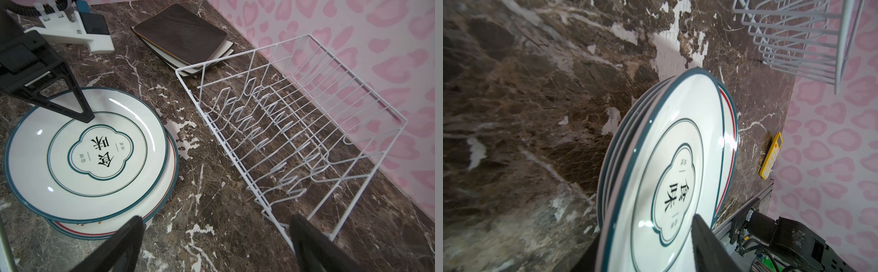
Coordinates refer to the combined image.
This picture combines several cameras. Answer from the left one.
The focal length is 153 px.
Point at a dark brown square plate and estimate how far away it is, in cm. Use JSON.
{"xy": [181, 30], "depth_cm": 44.1}
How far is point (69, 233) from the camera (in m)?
0.200
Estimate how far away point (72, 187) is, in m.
0.223
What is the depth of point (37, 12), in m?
0.186
